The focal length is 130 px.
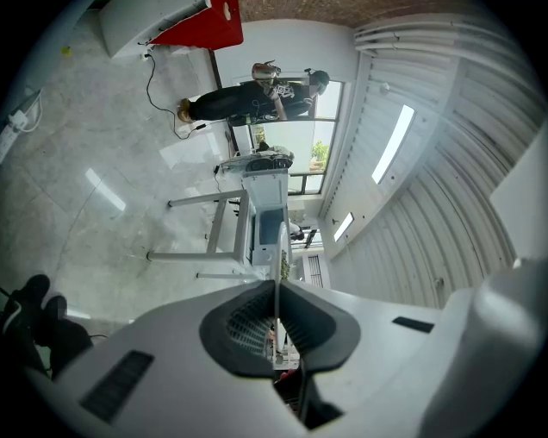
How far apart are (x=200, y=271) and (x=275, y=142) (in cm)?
273.5

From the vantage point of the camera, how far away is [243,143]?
8.193 ft

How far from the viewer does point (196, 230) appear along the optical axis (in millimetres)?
1239

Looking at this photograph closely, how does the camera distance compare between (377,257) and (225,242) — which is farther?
(377,257)

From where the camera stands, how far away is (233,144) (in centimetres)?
248.9

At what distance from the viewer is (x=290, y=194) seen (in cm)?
384.5

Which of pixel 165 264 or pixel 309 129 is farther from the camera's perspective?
pixel 309 129

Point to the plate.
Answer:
[277,256]

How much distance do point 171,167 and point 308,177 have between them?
3.130m

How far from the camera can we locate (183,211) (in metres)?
1.066

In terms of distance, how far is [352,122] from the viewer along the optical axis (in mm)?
1855

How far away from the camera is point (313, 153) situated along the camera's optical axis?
277.2 centimetres

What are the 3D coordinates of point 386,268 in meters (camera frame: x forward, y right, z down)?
(1.593, 1.771, 0.797)

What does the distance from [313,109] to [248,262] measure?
2829 mm

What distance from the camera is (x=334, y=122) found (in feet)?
7.002

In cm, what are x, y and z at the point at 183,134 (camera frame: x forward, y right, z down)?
(101.3, -91.1, -84.2)

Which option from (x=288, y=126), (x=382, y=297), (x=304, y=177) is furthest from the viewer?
(x=304, y=177)

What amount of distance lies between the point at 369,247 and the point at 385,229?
0.566 m
